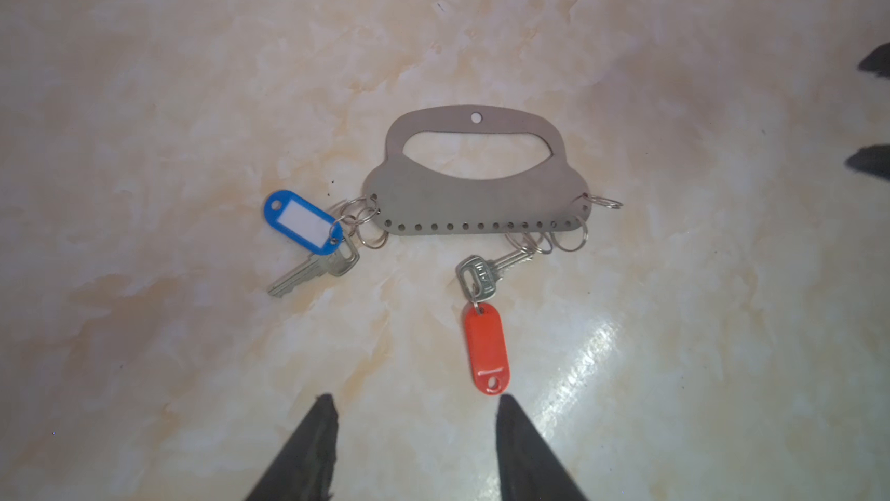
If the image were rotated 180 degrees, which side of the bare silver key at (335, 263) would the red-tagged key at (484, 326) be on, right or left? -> left
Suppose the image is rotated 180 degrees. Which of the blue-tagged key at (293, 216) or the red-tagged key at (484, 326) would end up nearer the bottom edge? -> the blue-tagged key
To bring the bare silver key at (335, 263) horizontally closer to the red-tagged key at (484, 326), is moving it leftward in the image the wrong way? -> yes
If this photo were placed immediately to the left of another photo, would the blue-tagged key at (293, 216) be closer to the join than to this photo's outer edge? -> no
